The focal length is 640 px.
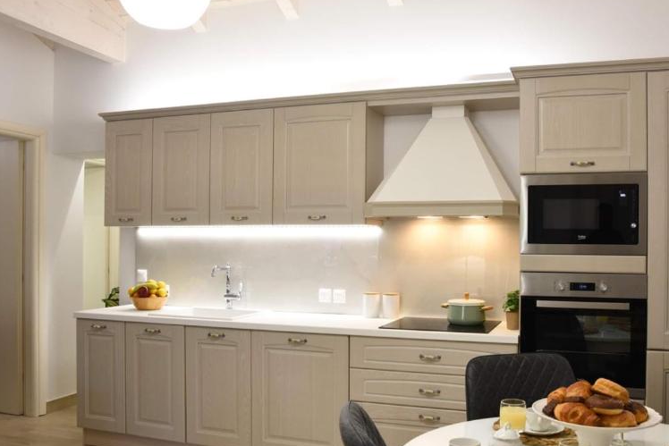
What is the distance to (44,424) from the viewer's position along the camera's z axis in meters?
4.88

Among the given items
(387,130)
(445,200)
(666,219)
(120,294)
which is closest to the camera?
(666,219)

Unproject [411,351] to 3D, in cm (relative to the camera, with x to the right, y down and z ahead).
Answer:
(42, 69, 341)

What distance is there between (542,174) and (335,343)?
1445mm

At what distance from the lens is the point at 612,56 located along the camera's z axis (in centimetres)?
361

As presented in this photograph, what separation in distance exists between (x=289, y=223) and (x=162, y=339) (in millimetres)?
1068

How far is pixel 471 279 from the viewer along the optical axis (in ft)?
12.7

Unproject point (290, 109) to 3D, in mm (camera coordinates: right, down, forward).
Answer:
(-271, -706, 4064)

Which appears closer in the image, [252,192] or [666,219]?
[666,219]

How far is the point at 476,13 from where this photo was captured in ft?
12.9

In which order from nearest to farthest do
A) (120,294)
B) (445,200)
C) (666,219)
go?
(666,219)
(445,200)
(120,294)

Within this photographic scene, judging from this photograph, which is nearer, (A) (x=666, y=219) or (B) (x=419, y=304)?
(A) (x=666, y=219)

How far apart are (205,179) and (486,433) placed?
2.89 m

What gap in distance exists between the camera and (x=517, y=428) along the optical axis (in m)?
1.88

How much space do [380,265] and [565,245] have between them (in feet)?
4.31

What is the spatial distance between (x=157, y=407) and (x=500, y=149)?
8.69 ft

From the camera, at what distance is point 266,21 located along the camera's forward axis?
14.9ft

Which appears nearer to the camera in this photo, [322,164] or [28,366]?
[322,164]

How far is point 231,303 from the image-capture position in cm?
453

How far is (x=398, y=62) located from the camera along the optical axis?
4.14m

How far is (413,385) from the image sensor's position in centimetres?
340

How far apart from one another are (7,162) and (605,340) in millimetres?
4542

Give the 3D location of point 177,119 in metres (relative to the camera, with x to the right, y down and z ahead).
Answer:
(-1.05, -0.70, 4.44)
